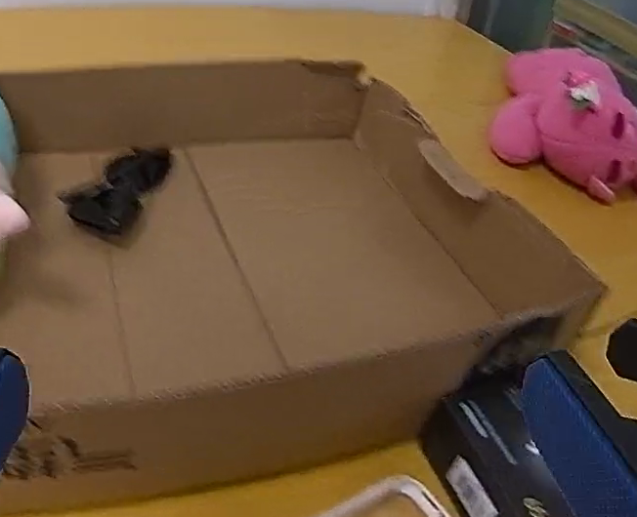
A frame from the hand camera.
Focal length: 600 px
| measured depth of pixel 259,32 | 86 cm |
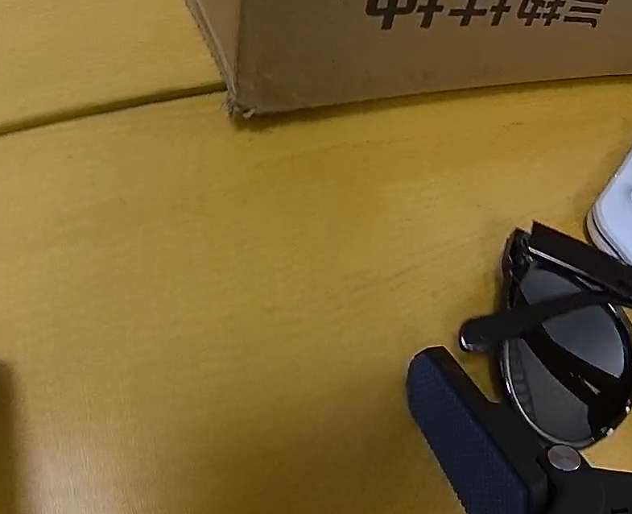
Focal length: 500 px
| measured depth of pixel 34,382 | 10 cm |
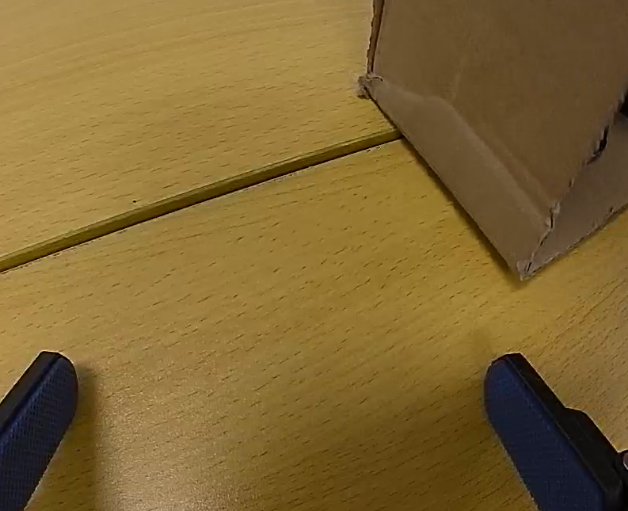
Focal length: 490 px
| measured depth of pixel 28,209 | 14 cm |
